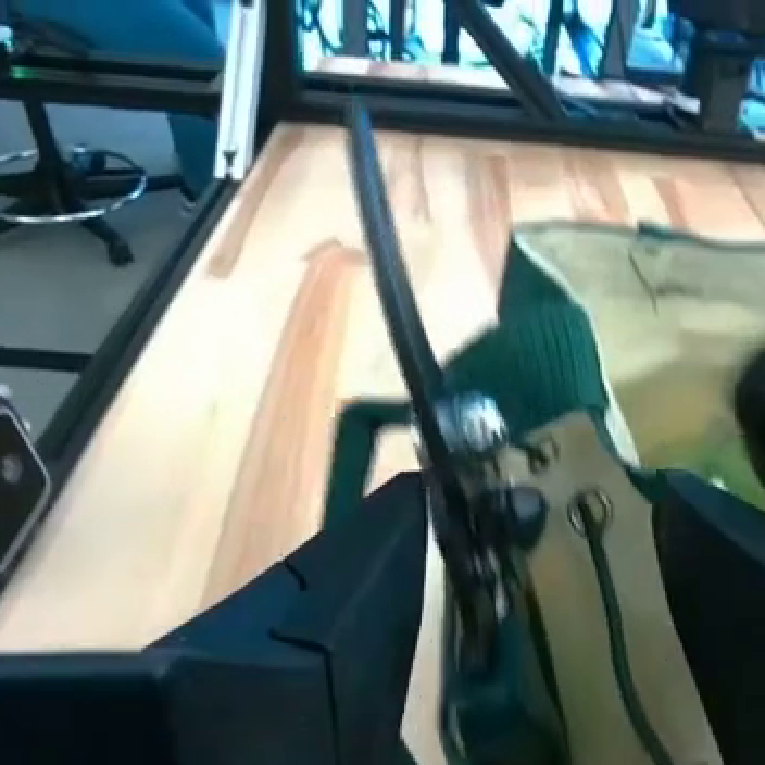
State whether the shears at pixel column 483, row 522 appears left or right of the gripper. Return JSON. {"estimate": "left"}
